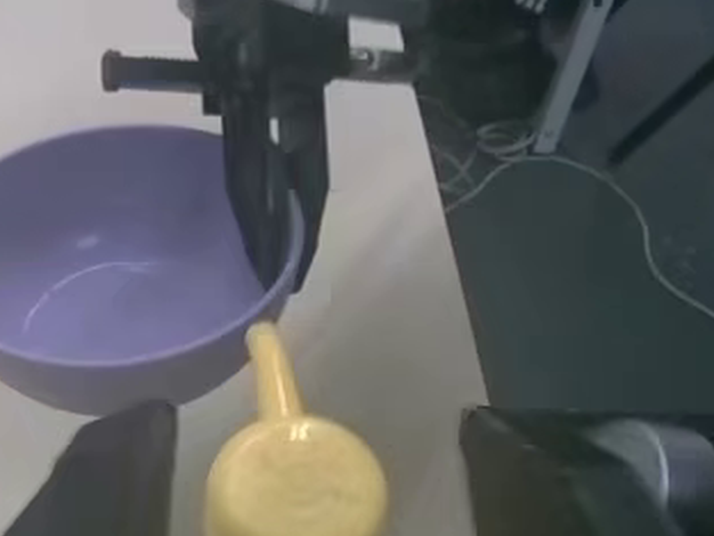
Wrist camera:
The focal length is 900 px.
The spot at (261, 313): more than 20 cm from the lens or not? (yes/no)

yes

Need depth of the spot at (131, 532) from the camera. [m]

0.067 m

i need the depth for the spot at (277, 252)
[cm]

31.8 cm

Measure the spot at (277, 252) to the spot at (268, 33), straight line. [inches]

2.9 in

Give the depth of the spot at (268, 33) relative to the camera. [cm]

30.0 cm

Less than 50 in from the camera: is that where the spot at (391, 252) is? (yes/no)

yes

